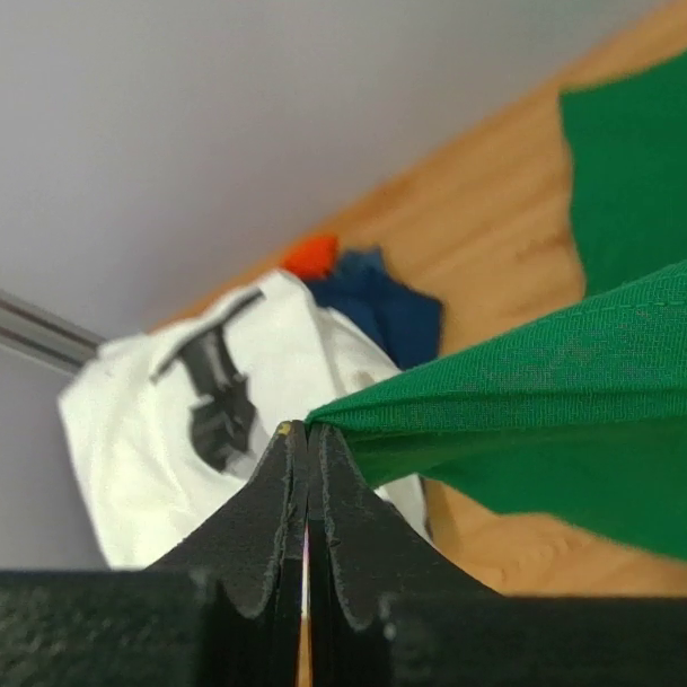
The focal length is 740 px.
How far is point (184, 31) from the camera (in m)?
0.45
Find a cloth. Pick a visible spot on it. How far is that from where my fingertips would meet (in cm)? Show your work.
Where the fingertips would meet: pixel (308, 446), depth ≈ 14.9 cm
Cloth: pixel (184, 394), depth ≈ 51.3 cm
Ahead = object depth - fingertip depth = 51.3 - 14.9 = 36.4 cm
Right of the fingertips ≈ -8.9 cm
Down from the fingertips ≈ 1.0 cm
Distance = sqrt(ahead^2 + right^2 + down^2) = sqrt(36.4^2 + (-8.9)^2 + 1.0^2) = 37.5 cm
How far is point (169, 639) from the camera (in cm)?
3.2
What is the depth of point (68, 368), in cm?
66.3
